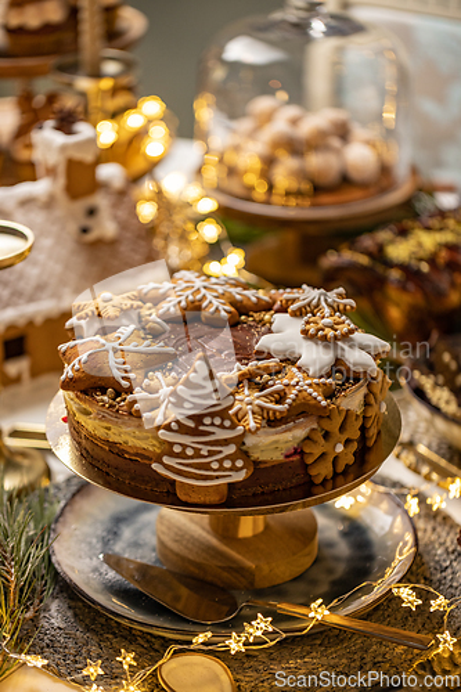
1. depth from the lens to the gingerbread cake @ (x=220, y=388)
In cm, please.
Depth: 84.8 cm.
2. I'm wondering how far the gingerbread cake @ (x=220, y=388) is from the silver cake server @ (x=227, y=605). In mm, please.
It comes to 183 mm.
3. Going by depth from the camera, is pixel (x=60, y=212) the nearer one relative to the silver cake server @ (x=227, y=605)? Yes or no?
no
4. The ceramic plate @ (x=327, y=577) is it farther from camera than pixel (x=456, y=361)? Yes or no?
no
